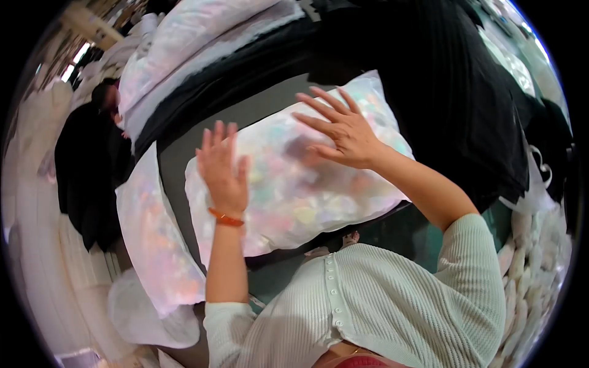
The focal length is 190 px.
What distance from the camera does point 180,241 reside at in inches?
21.56

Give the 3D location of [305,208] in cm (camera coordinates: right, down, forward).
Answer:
(2.5, 3.0, 36.2)

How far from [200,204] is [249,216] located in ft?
0.432

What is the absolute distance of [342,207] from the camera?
357mm

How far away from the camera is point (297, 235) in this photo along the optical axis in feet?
1.258

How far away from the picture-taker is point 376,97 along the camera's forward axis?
0.390m

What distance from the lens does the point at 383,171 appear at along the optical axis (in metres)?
0.273

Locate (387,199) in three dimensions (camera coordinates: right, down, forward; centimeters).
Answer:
(20.8, 1.6, 37.6)

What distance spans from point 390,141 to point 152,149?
0.816m

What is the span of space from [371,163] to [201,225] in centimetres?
39.8

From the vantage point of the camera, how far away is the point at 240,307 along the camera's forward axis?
0.289m

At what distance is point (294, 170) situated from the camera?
35.6 cm

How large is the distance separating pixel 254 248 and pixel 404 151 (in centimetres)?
40.9

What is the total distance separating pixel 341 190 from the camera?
1.149ft

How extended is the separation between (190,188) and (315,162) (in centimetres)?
33.2

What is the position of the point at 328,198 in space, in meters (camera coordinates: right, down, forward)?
(0.069, 0.011, 0.354)

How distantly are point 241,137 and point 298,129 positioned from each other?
0.136 meters

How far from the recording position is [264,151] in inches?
14.80
